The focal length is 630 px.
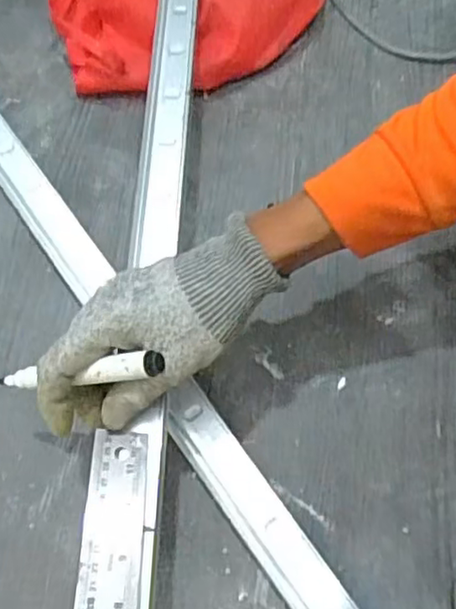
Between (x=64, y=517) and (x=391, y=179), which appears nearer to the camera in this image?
(x=391, y=179)

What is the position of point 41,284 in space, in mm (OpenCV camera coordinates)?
(-166, -18, 559)

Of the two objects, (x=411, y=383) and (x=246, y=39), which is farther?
(x=246, y=39)

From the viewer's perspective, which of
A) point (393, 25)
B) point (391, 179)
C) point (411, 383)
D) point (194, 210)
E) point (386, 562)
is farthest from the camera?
point (393, 25)

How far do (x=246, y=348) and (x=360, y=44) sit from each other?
37.2 centimetres

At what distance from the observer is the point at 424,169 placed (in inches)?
15.04

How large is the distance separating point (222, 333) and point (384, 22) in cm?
47.8

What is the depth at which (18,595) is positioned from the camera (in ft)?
1.55

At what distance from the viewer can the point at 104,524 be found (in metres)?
0.40

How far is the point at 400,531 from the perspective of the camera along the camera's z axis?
0.49 meters

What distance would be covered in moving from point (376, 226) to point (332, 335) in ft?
0.54

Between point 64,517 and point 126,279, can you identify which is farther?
point 64,517

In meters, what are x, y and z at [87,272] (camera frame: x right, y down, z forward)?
(-0.124, -0.029, 0.553)

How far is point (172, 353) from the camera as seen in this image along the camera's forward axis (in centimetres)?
39.3

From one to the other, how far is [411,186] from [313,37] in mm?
365

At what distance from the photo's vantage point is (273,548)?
0.47 metres

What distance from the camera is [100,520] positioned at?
0.41 meters

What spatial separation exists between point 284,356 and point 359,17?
0.41 meters

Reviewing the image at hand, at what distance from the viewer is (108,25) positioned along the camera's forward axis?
62.7 centimetres

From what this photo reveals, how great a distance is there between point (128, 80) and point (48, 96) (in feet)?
0.29

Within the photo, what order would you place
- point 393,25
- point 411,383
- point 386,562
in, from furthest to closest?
point 393,25
point 411,383
point 386,562

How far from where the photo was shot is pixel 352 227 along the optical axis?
39.6 cm

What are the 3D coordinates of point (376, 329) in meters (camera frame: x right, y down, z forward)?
(0.131, 0.021, 0.552)
